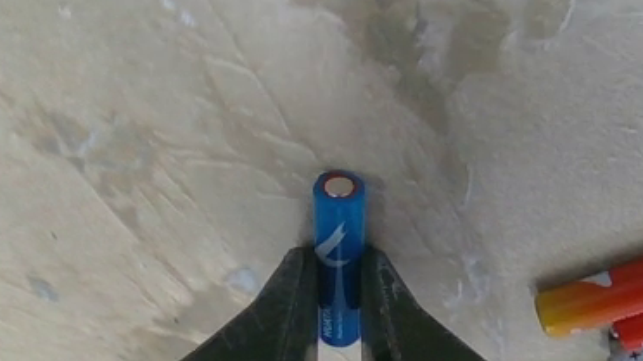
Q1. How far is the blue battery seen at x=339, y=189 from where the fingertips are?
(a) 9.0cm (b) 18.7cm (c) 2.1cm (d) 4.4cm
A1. (c) 2.1cm

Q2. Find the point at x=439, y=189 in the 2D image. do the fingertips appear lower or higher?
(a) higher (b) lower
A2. (b) lower

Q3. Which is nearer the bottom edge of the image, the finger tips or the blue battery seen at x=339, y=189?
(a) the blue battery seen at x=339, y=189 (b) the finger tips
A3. (b) the finger tips

